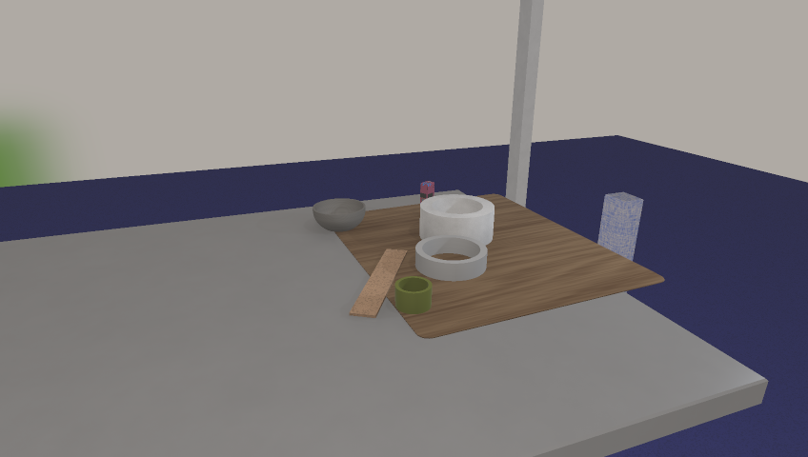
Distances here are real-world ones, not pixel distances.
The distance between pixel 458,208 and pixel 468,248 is 11.6 cm.
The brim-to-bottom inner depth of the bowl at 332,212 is 3.1 cm.
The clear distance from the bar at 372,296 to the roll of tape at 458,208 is 4.3 cm.
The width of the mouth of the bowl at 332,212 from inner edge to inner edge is 7.7 cm.
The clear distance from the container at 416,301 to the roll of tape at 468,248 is 5.0 cm.
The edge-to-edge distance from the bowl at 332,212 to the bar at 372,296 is 8.6 cm.
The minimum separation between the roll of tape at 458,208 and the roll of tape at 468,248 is 0.4 cm.
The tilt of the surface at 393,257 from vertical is 90 deg.
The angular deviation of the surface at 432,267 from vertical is 0 deg.
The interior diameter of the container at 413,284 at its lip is 3.4 cm.
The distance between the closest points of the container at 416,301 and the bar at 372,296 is 1.4 cm.
